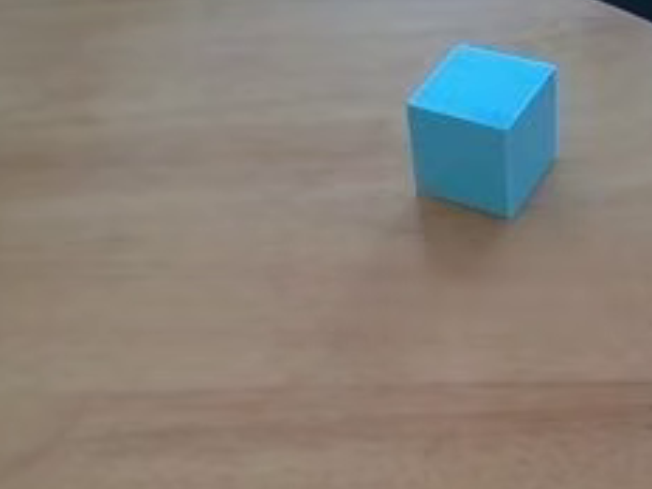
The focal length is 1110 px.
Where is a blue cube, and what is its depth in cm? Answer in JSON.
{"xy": [484, 111], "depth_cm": 28.4}
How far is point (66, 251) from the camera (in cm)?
30.9
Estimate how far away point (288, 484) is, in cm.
25.2
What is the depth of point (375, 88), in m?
0.345
